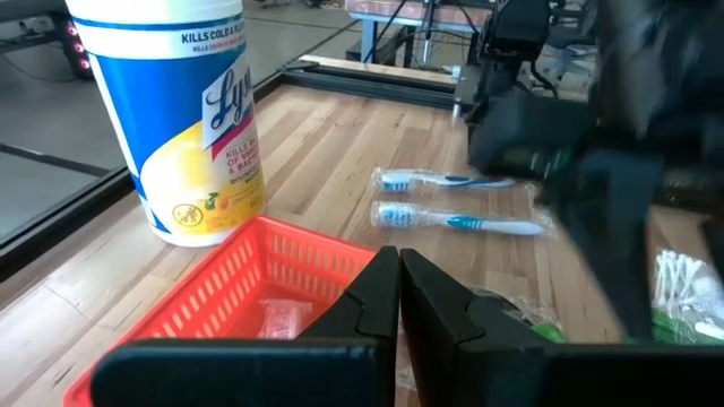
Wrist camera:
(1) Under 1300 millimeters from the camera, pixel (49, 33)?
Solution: Nope
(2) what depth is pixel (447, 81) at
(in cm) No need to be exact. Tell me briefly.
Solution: The camera is separated from pixel (447, 81) by 67 centimeters.
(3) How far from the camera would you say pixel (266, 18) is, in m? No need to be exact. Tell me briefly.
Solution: From the viewpoint of this photo, pixel (266, 18) is 4.50 meters away.
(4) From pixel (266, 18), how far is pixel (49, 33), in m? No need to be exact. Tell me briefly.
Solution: From pixel (266, 18) to pixel (49, 33) it is 2.18 meters.
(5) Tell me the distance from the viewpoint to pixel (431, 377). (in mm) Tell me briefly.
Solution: Pixel (431, 377) has a depth from the camera of 73 millimeters.
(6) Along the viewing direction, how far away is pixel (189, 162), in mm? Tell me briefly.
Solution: The depth of pixel (189, 162) is 269 millimeters.
